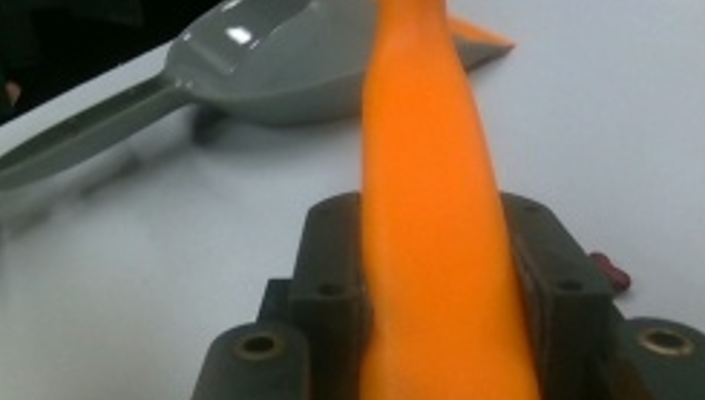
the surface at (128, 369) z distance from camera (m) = 0.231
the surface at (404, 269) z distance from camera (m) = 0.082
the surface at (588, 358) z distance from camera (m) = 0.075
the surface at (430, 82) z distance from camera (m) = 0.094
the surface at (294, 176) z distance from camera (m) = 0.289
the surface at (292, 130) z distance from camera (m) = 0.321
